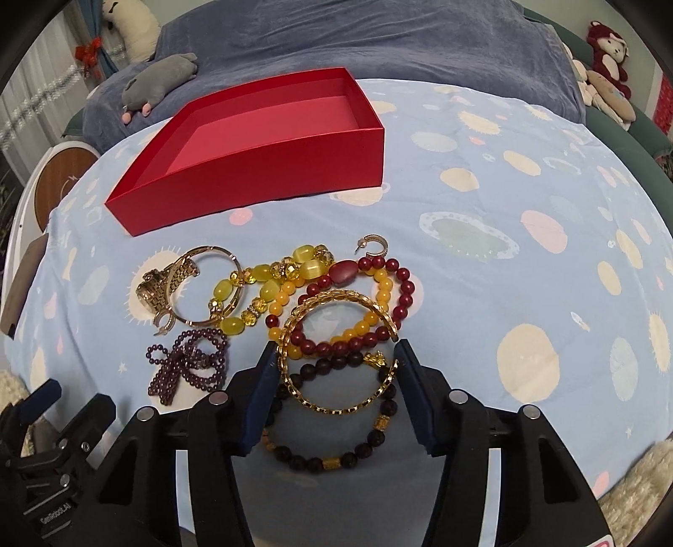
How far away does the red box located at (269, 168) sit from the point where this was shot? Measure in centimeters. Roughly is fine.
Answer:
17 centimeters.
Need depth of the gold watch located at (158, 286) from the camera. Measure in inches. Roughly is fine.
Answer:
6 inches.
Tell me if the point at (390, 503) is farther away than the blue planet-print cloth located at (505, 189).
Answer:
No.
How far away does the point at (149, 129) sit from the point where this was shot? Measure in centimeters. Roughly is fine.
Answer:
40 centimeters.
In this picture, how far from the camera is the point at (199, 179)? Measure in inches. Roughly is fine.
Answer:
6 inches.
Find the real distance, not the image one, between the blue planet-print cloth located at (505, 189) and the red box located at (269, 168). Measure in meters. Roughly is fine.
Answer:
0.20 meters.
